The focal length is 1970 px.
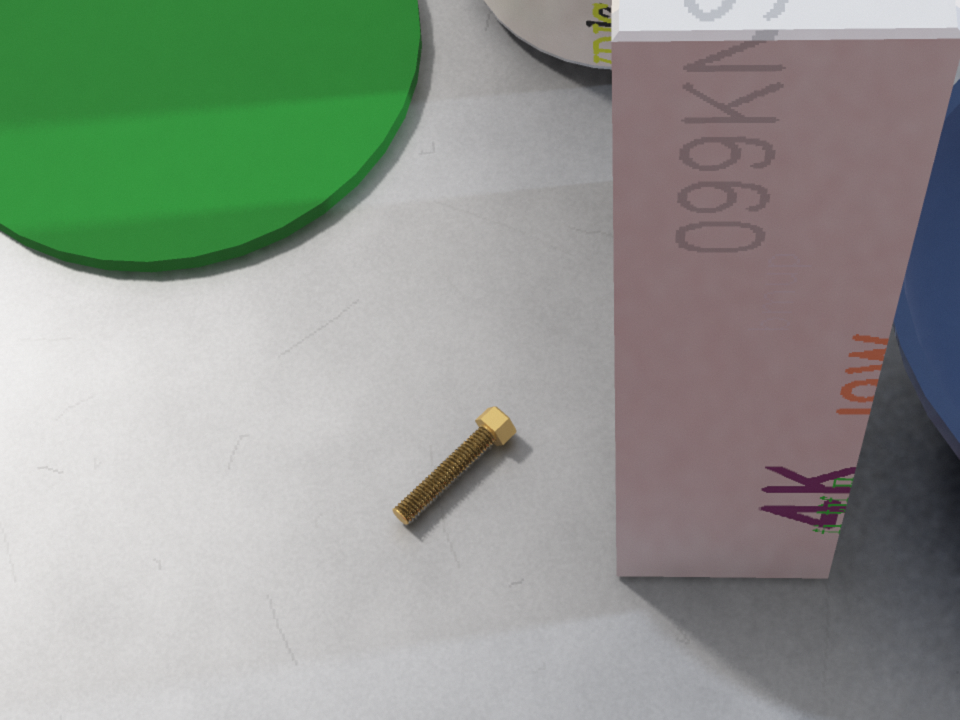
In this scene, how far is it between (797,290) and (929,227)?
9.8 centimetres

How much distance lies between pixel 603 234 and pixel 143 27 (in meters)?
0.105

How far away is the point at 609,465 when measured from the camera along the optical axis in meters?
0.354

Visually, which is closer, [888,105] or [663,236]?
[888,105]

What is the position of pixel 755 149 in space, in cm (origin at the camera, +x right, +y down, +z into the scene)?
(3.1, -2.4, 22.3)

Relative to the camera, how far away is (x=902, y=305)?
318 millimetres

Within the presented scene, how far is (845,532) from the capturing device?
0.345 m

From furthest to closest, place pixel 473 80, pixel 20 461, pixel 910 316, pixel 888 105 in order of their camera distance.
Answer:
pixel 473 80 > pixel 20 461 > pixel 910 316 > pixel 888 105

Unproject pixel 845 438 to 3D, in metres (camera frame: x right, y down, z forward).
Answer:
(0.054, 0.012, 0.290)

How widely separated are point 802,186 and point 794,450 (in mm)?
74

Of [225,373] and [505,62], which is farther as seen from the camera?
[505,62]

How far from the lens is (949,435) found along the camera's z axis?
0.310 metres

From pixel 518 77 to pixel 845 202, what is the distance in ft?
0.559

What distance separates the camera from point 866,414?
0.929ft

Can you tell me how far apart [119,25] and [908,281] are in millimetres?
172

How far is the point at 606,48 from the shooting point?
38.3 cm

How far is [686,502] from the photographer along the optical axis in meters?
0.314

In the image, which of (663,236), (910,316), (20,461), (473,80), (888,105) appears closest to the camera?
(888,105)

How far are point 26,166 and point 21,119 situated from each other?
1.1 centimetres

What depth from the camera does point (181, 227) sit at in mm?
379

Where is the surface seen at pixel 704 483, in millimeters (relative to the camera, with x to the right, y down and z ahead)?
(35, 19, 307)

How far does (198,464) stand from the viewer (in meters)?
0.360
